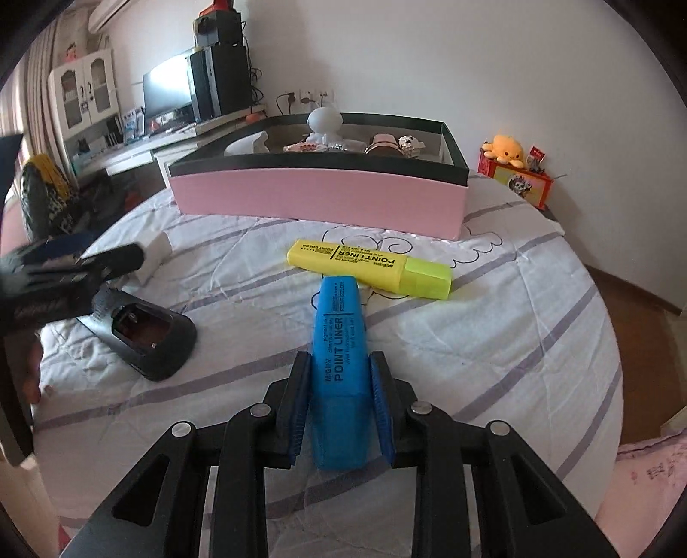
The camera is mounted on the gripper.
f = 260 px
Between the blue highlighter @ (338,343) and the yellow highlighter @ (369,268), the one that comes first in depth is the blue highlighter.
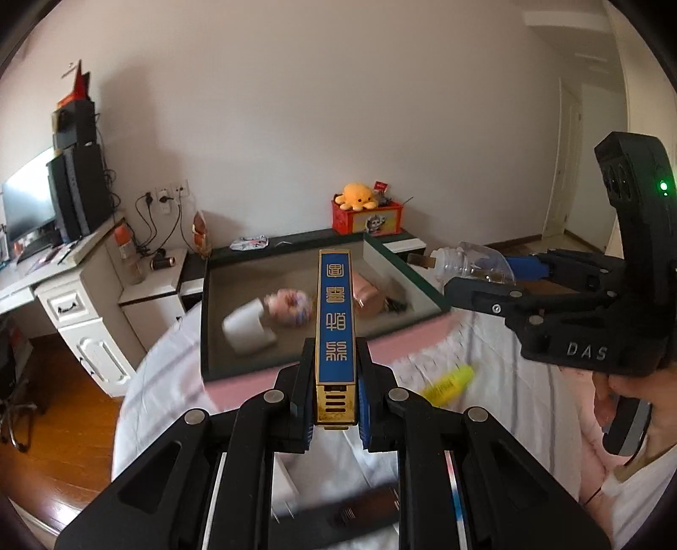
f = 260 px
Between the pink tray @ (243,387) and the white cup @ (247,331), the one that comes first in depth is the pink tray.
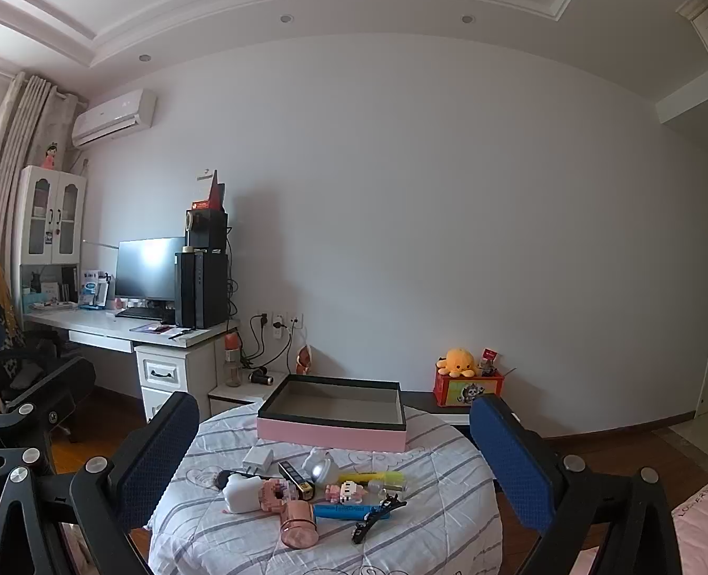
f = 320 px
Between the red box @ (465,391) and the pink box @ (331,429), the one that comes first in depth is the pink box.
